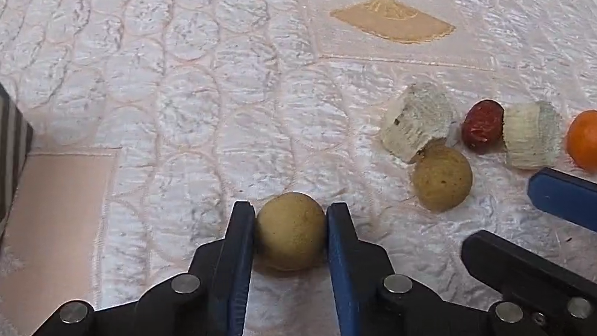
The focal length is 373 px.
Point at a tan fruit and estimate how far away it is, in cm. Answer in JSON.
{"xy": [291, 231], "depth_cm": 10.7}
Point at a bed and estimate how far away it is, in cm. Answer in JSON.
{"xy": [185, 23], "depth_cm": 19.0}
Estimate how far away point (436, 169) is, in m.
0.125
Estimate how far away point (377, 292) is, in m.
0.077
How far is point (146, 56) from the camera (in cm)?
17.3
